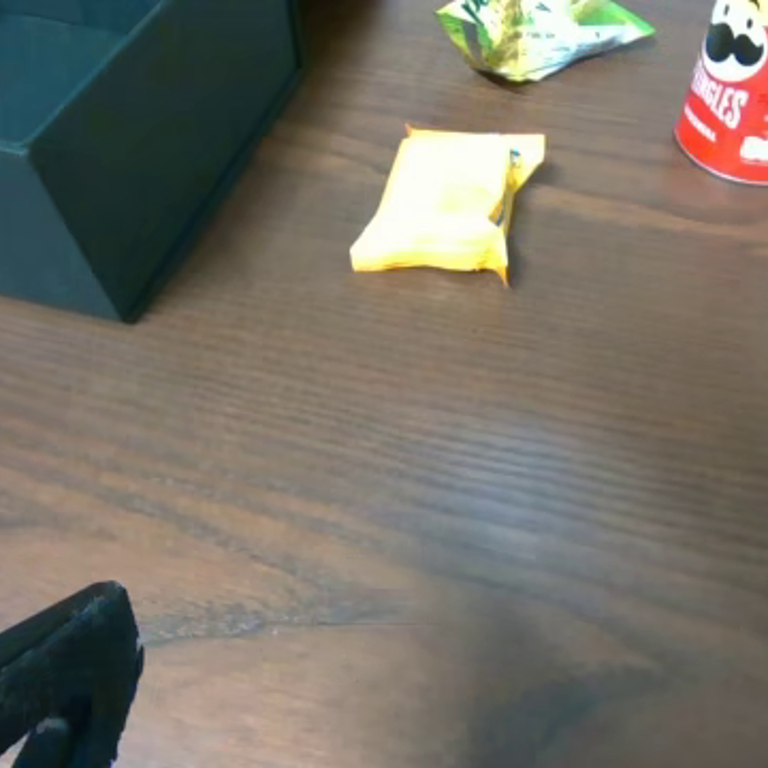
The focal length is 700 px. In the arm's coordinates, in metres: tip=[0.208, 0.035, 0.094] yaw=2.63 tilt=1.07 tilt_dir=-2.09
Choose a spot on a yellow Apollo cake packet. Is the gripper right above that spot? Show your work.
Yellow Apollo cake packet: at (459, 171)
Spot straight below the gripper: (450, 759)
Error right in the picture ≈ -0.001 m
Error up in the picture ≈ 0.206 m
Picture right, in the arm's axes = (cos(yaw), sin(yaw)) = (cos(2.63), sin(2.63)) = (-0.872, 0.490)
Picture up, in the arm's axes = (-sin(yaw), cos(yaw)) = (-0.490, -0.872)
Move = error right × picture right + error up × picture up = -0.001 × (-0.872, 0.490) + 0.206 × (-0.490, -0.872) = (-0.100, -0.180) m
Target = tip + move = (0.208, 0.035) + (-0.100, -0.180) = (0.108, -0.145) m
Distance to move = √((-0.100)² + (-0.180)²) = 0.206 m
Lined up (within 0.02 m)? 0.206 ≥ 0.02, so no
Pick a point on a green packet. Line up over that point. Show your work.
Green packet: at (521, 39)
Spot straight below the gripper: (450, 759)
Error right in the picture ≈ 0.030 m
Error up in the picture ≈ 0.313 m
Picture right, in the arm's axes = (cos(yaw), sin(yaw)) = (cos(2.63), sin(2.63)) = (-0.872, 0.490)
Picture up, in the arm's axes = (-sin(yaw), cos(yaw)) = (-0.490, -0.872)
Move = error right × picture right + error up × picture up = 0.030 × (-0.872, 0.490) + 0.313 × (-0.490, -0.872) = (-0.180, -0.258) m
Target = tip + move = (0.208, 0.035) + (-0.180, -0.258) = (0.028, -0.223) m
Distance to move = √((-0.180)² + (-0.258)²) = 0.315 m
Lined up before moving (within 0.02 m)? 0.315 ≥ 0.02, so no
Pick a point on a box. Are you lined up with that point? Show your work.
Box: at (71, 182)
Spot straight below the gripper: (450, 759)
Error right in the picture ≈ -0.120 m
Error up in the picture ≈ 0.147 m
Picture right, in the arm's axes = (cos(yaw), sin(yaw)) = (cos(2.63), sin(2.63)) = (-0.872, 0.490)
Picture up, in the arm's axes = (-sin(yaw), cos(yaw)) = (-0.490, -0.872)
Move = error right × picture right + error up × picture up = -0.120 × (-0.872, 0.490) + 0.147 × (-0.490, -0.872) = (0.033, -0.187) m
Target = tip + move = (0.208, 0.035) + (0.033, -0.187) = (0.241, -0.152) m
Distance to move = √(0.033² + (-0.187)²) = 0.190 m
Lined up (within 0.02 m)? 0.190 ≥ 0.02, so no
